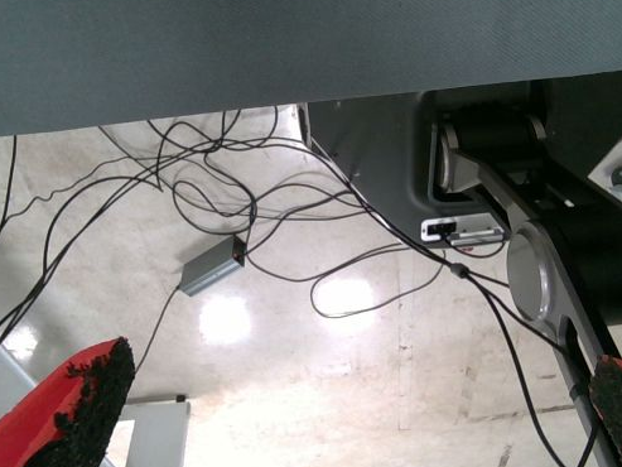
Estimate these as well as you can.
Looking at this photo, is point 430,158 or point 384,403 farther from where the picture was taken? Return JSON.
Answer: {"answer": "point 384,403"}
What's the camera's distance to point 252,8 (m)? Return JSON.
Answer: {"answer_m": 0.167}
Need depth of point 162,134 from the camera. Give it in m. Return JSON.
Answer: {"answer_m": 1.175}
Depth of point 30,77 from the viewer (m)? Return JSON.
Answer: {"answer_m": 0.177}
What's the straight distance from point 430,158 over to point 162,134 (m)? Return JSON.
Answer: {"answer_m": 0.649}
